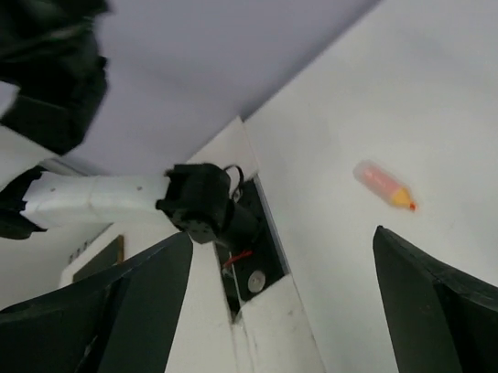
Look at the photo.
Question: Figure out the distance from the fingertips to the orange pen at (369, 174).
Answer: Around 31.1 centimetres, I'd say.

